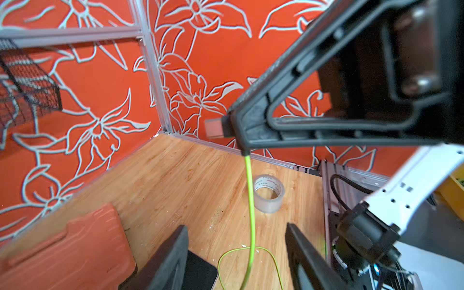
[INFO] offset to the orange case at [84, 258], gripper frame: 29 centimeters left, then 25 centimeters down, then 12 centimeters forward
